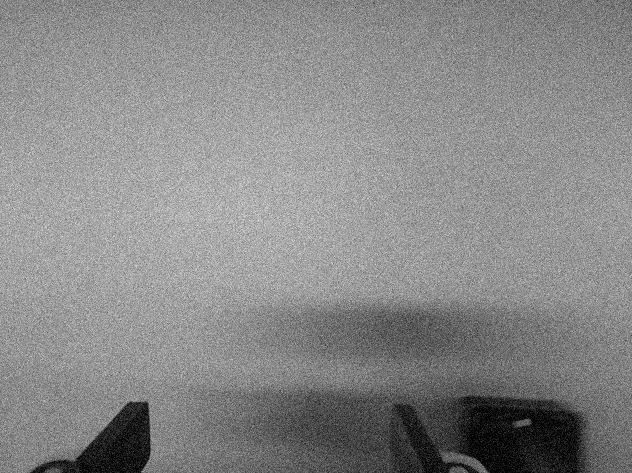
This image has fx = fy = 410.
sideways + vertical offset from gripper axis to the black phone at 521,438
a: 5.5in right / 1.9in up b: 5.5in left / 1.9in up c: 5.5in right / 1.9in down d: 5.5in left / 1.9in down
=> c
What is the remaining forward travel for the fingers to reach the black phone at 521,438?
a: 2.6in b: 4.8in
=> a
